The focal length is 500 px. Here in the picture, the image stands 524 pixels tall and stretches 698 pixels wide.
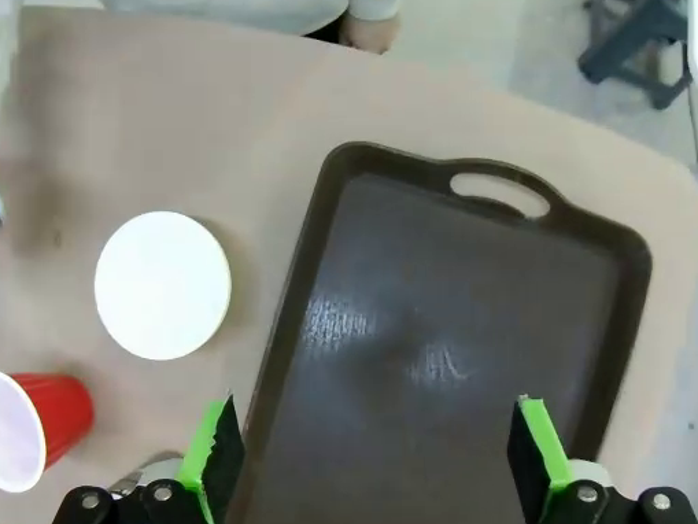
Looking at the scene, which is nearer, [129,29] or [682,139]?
[129,29]

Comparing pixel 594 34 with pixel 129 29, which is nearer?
pixel 129 29

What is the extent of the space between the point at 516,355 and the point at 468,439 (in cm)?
7.4

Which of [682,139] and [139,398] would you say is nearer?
[139,398]

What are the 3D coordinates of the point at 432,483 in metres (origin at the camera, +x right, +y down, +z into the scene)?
(0.065, 0.173, 0.362)

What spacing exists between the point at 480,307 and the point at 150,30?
37.7cm

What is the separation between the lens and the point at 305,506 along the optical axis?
0.378m

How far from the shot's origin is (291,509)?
380 mm

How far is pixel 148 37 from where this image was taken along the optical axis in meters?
0.402

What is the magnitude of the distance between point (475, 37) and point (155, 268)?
106.4cm

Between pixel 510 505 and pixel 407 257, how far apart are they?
215mm

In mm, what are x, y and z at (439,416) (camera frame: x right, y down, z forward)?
(69, 118, 366)

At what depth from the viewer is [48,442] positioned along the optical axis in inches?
12.18

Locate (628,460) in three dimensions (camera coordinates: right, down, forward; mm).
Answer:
(229, 161, 342)

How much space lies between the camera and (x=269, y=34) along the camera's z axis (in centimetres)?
39.4

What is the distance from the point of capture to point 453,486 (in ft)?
1.178

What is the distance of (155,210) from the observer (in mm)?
393

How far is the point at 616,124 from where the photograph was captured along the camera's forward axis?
3.513ft

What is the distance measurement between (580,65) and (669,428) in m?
0.945

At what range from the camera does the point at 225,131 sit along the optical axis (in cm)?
39.4

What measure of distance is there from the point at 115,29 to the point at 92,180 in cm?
14.9
